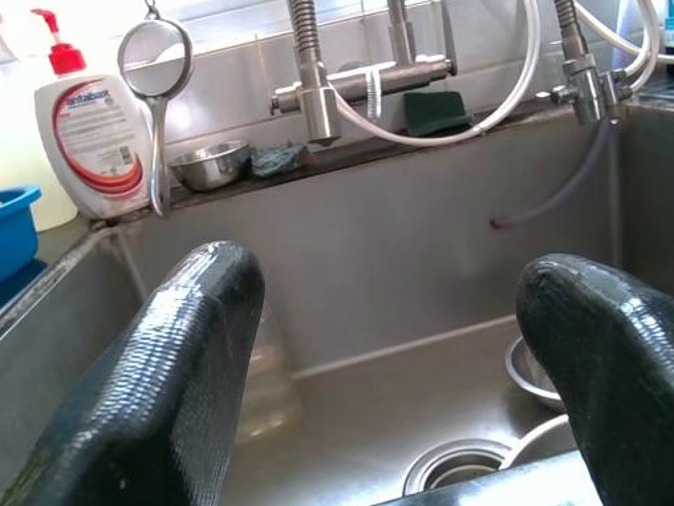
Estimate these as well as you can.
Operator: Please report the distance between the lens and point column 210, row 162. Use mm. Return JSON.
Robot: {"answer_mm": 521}
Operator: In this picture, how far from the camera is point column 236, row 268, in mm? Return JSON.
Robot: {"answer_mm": 87}
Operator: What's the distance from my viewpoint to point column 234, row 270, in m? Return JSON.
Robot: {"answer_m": 0.086}
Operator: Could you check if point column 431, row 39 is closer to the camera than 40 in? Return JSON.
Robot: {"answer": true}
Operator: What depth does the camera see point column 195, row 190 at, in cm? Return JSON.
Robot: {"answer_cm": 53.3}
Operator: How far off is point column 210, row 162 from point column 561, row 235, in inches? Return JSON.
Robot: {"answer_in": 15.0}
